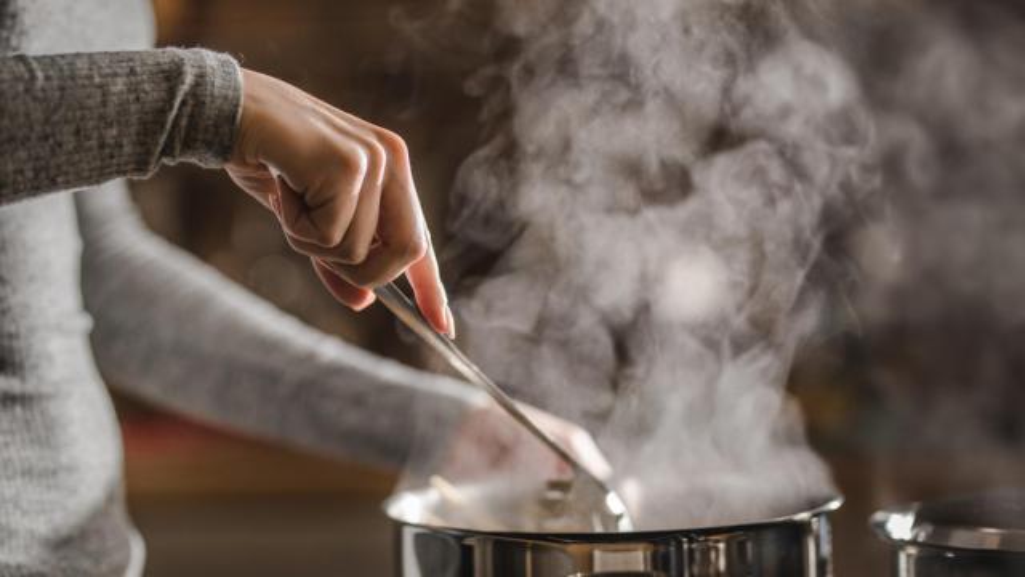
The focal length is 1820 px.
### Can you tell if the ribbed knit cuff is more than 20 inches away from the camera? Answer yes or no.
Yes

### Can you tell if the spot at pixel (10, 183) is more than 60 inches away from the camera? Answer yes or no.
No

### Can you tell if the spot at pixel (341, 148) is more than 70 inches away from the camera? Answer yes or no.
No

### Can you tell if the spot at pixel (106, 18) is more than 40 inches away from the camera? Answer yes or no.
Yes

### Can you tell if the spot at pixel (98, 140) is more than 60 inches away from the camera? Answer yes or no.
No

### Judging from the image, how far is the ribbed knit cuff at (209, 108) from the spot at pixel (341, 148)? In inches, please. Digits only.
2.9

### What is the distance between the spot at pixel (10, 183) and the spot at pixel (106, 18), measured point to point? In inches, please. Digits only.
18.1

